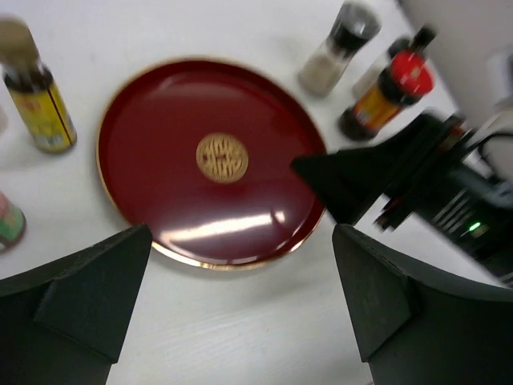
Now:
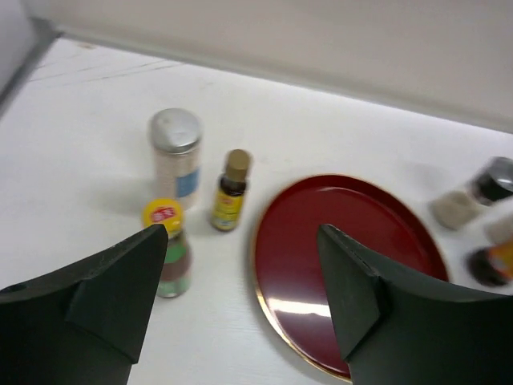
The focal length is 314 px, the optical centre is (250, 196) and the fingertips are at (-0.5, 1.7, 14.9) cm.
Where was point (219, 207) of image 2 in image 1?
[28, 119]
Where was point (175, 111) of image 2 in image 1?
out of view
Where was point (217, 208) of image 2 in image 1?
[28, 122]
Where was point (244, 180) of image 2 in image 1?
[37, 67]
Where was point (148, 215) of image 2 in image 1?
out of view
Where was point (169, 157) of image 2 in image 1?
out of view
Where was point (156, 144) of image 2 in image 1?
out of view
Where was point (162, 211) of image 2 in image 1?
out of view
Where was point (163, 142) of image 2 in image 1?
out of view
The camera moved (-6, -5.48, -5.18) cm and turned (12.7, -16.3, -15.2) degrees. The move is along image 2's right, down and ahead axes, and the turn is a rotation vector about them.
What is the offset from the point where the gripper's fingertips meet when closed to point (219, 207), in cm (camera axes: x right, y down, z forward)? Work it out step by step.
Same point in image 1: (28, 119)
Lens distortion: small
With the camera's turn undone = (28, 119) rotated by (-12.7, 16.3, 15.2) degrees = (161, 160)
Disparity in x = 161 - 219 = -58 px
Pixels from centre = 161 - 250 = -89 px
Depth = (focal length * move right - pixels from centre * move ahead) / disparity = (314 * (-6) - (-89) * (-5.18)) / (-58) = (-1884 - 461.02) / (-58) = -2345.02 / (-58) = 40.4 cm
Right of the camera = (x - centre x) * depth / focal length = (219 - 250) * 40.4 / 314 = -4.0 cm
Down from the camera = (y - centre y) * depth / focal length = (207 - 196) * 40.4 / 314 = 1.4 cm
Offset = (right, down, depth) - fingertips = (-4.0, 1.4, 40.4) - (-0.5, 1.7, 14.9) = (-3.5, -0.3, 25.5) cm
Between the fingers? no
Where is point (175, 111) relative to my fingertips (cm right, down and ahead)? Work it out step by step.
Same point in image 1: out of view, so can't triangulate
Depth: about 35.8 cm
Right of the camera = (x - centre x) * depth / focal length = (175 - 250) * 35.8 / 314 = -8.6 cm
Down from the camera = (y - centre y) * depth / focal length = (111 - 196) * 35.8 / 314 = -9.7 cm
Offset = (right, down, depth) - fingertips = (-8.6, -9.7, 35.8) - (-0.5, 1.7, 14.9) = (-8.1, -11.4, 20.9) cm
Between the fingers? no
